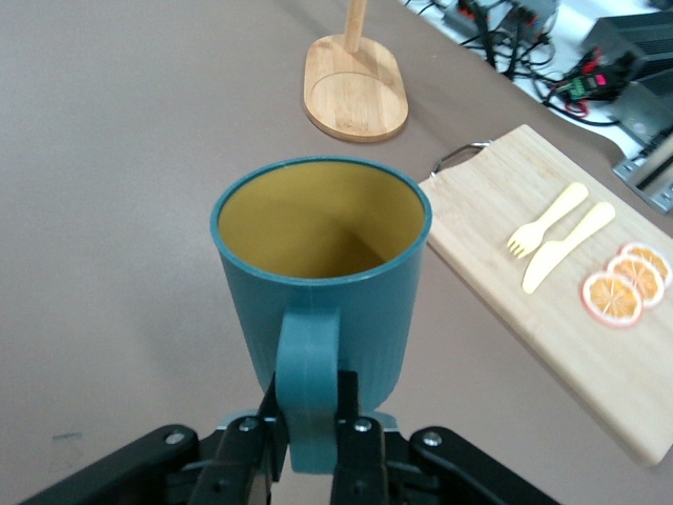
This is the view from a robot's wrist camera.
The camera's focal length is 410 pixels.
Q1. Answer this for the image: pixel (222, 350) closer to the camera than pixel (188, 188)?
A1. Yes.

Q2. dist pixel (366, 280) to pixel (222, 350)?
A2. About 26.5 cm.

Q3. Where along the depth axis is pixel (321, 84), counting from the camera?
A3. About 53.9 cm.

